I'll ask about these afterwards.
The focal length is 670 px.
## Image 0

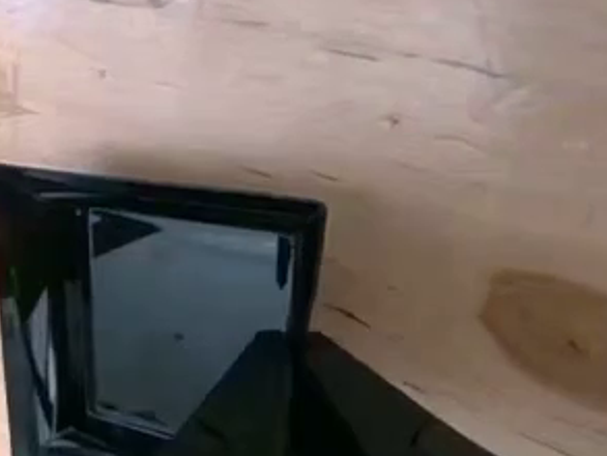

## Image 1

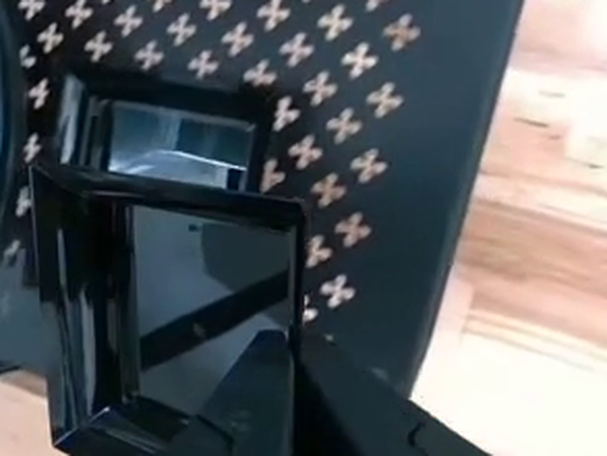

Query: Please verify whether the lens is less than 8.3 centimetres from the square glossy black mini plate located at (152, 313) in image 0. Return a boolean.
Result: false
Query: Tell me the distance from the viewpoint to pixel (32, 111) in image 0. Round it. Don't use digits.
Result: thirteen centimetres
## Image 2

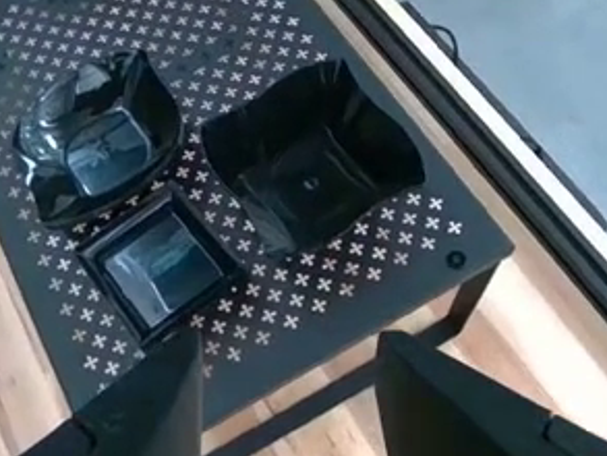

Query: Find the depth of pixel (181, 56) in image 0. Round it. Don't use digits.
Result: eleven centimetres
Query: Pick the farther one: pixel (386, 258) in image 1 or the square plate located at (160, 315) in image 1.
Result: pixel (386, 258) in image 1
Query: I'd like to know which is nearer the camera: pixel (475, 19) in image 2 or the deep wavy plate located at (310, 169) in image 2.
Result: the deep wavy plate located at (310, 169) in image 2
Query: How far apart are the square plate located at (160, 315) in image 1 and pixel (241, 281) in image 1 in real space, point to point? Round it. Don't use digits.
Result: two centimetres
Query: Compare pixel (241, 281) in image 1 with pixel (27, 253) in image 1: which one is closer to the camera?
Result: pixel (241, 281) in image 1
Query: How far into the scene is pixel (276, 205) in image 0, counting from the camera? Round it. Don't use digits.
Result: eleven centimetres
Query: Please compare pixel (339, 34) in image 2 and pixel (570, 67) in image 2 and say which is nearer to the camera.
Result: pixel (339, 34) in image 2
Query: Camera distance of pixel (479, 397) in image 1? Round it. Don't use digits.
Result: thirty-one centimetres
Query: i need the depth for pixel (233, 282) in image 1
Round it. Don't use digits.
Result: thirteen centimetres
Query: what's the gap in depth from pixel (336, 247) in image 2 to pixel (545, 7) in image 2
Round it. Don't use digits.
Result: one hundred thirty-four centimetres
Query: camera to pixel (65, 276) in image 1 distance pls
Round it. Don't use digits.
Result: thirteen centimetres
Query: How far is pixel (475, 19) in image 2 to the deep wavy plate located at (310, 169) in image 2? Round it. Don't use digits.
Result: one hundred forty-six centimetres
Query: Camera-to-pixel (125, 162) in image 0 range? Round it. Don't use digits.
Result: twelve centimetres
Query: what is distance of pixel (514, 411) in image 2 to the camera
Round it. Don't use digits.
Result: eight centimetres
